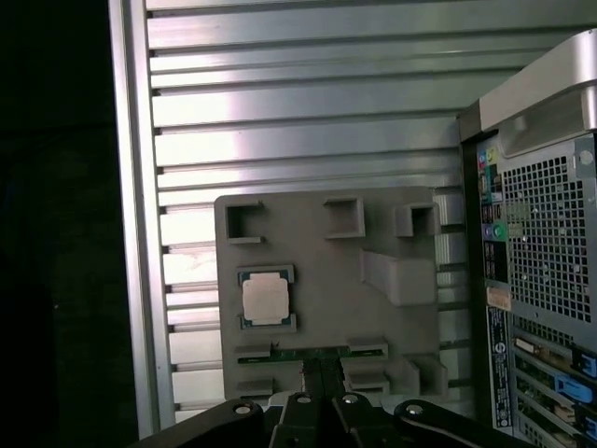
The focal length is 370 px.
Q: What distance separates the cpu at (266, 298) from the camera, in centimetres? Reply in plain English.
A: The distance from the camera to the cpu at (266, 298) is 35.0 centimetres.
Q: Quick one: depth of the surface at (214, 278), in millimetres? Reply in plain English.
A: Measured from the camera, the surface at (214, 278) is 371 millimetres away.
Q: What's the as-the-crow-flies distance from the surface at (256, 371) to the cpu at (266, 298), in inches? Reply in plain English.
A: The distance separating the surface at (256, 371) and the cpu at (266, 298) is roughly 3.0 inches.
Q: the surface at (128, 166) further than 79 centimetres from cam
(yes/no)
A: no
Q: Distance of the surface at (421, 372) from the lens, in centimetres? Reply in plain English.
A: The surface at (421, 372) appears at a camera distance of 35.2 centimetres.
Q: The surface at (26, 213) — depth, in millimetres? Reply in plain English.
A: The surface at (26, 213) sits 1190 millimetres from the camera.
